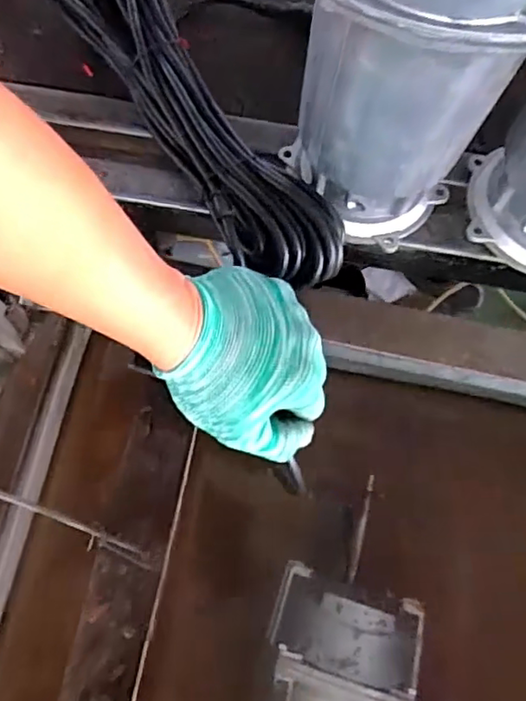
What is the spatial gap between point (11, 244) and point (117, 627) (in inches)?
10.96

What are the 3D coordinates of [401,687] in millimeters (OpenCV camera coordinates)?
(103, 249, 500)

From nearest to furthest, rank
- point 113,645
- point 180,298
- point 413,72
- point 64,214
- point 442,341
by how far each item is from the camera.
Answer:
point 64,214, point 413,72, point 180,298, point 113,645, point 442,341

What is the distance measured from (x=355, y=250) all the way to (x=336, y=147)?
137 mm

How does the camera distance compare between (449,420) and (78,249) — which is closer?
(78,249)

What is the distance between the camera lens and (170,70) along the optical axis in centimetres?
46.7

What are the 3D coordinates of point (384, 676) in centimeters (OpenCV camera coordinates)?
(9.0, 24.2, 50.1)

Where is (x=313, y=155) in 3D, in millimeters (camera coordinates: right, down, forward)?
(36, -139, 412)

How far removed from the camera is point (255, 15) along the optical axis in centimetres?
54.5

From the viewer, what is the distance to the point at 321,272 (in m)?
0.453

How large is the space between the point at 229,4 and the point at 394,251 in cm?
30.1

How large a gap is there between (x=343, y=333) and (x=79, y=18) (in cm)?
37.2

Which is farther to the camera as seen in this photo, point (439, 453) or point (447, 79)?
point (439, 453)

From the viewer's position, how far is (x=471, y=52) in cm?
27.4

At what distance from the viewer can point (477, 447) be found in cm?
60.0

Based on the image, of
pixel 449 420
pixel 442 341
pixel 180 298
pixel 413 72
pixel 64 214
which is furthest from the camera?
pixel 449 420

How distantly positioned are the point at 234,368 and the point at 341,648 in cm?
26.1

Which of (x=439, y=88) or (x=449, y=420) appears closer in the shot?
(x=439, y=88)

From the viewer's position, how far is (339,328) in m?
0.470

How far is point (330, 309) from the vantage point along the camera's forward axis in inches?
18.45

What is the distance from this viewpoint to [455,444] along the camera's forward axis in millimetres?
605

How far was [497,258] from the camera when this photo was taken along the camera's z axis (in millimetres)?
493

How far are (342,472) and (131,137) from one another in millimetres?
384
